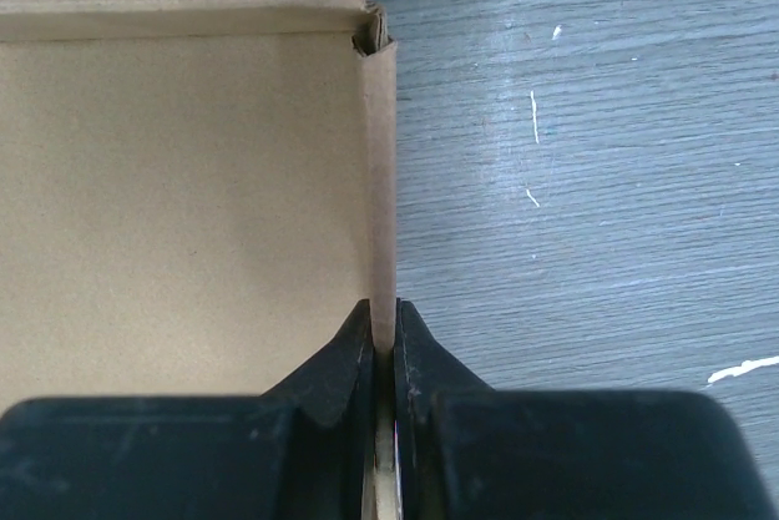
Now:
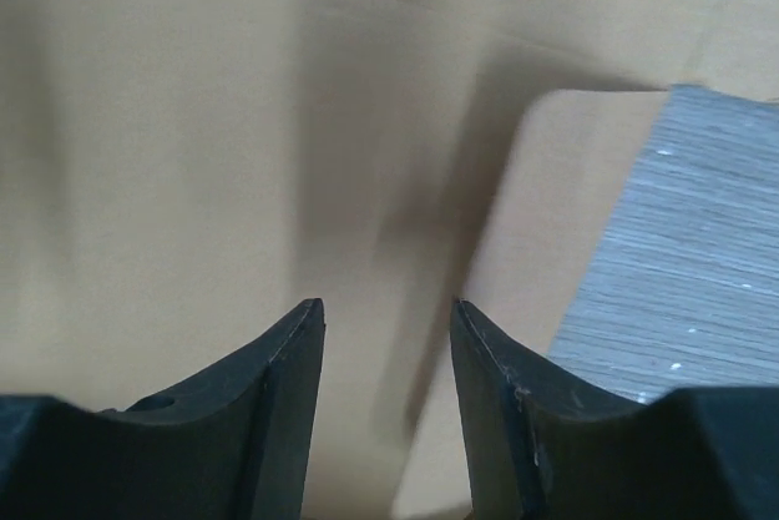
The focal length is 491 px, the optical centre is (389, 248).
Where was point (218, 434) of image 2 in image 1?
on the gripper
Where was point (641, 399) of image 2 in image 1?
[536, 102]
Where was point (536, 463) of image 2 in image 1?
on the gripper
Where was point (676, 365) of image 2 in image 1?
[560, 31]
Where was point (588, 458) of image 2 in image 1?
on the gripper
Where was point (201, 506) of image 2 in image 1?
on the gripper
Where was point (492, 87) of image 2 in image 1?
out of view
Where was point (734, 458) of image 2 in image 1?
on the gripper
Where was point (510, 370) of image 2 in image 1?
on the gripper
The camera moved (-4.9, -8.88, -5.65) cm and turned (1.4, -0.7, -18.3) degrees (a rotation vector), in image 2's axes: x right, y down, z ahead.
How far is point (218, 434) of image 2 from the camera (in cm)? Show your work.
Same point in image 1: it moves with the camera, so can't triangulate
Depth ≈ 6.1 cm
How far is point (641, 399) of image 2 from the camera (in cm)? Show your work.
Same point in image 1: (536, 102)
Lens distortion: small
Without the rotation = (536, 102) rotated by (-1.4, 0.7, 18.3) degrees = (578, 168)
Shift in y = 168 − 399 = -231 px
Pixels from centre = 168 − 248 = -80 px
Depth = (focal length × move down − pixels from centre × move ahead) / shift = (491 × (-8.88) − (-80) × (-5.65)) / (-231) = (-4360.08 − 452) / (-231) = -4812.08 / (-231) = 20.8 cm
